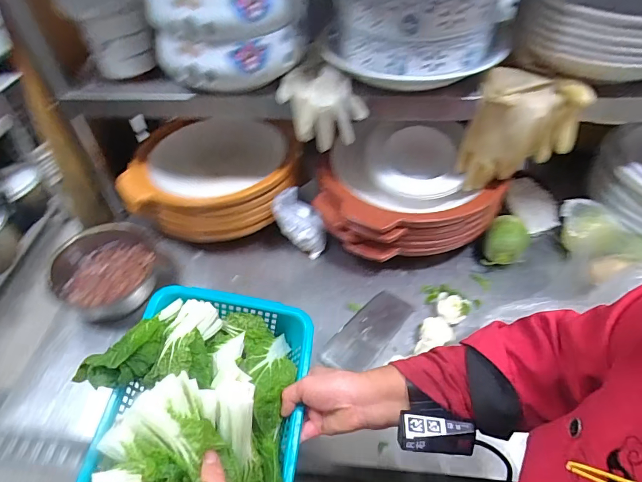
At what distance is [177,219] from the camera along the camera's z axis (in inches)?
30.84

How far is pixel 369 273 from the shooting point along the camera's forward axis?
0.85m

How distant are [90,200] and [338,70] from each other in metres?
0.63

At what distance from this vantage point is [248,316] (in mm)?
515

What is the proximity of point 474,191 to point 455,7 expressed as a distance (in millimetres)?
338

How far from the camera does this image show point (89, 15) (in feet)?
2.17

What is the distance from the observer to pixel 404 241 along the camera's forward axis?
0.77 m

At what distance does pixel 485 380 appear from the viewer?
0.39 metres

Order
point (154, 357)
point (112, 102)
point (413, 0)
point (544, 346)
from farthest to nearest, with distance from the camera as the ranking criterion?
1. point (112, 102)
2. point (413, 0)
3. point (154, 357)
4. point (544, 346)

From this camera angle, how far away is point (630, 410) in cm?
22.9

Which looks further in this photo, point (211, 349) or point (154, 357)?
point (211, 349)

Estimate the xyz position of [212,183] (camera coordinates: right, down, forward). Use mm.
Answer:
(-242, -124, 860)

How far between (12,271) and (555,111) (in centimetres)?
210.0

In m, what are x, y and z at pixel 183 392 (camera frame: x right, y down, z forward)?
(-0.141, 0.157, 0.385)

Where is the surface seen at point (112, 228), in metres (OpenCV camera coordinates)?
(-0.439, -0.024, 0.797)

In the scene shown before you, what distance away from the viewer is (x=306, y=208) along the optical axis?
0.86m

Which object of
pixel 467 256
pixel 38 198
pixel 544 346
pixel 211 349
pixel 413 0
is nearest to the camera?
pixel 544 346

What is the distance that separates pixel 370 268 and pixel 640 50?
1.804ft

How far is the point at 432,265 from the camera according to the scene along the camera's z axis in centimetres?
85.9

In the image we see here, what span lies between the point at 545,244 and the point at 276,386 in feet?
2.31

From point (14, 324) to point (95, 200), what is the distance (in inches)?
48.73

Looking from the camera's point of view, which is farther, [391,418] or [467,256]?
[467,256]

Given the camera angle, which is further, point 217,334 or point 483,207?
point 483,207
